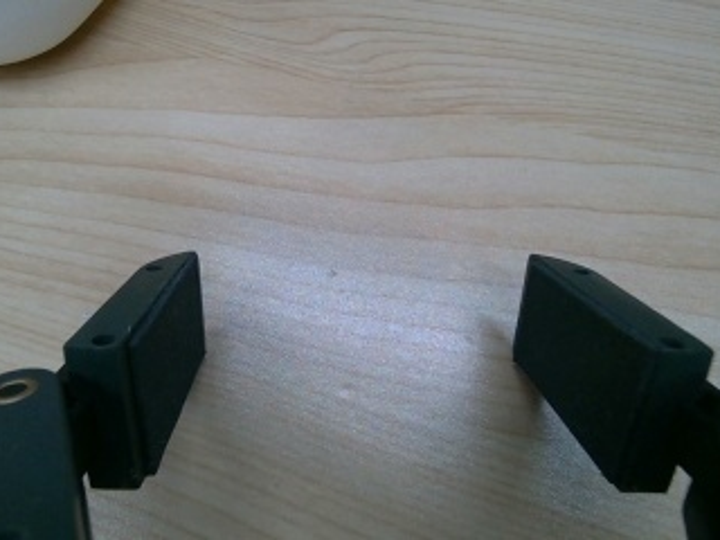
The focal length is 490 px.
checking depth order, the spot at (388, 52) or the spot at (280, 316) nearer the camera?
The spot at (280, 316).

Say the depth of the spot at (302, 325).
About 10.4 centimetres.

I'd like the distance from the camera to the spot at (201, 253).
About 11.0 centimetres.

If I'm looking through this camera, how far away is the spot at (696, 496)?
About 6.4 centimetres.

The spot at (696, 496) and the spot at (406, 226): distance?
About 7.3 centimetres.

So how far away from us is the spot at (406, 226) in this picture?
About 11.7 centimetres.

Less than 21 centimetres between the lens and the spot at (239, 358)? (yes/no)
Yes.

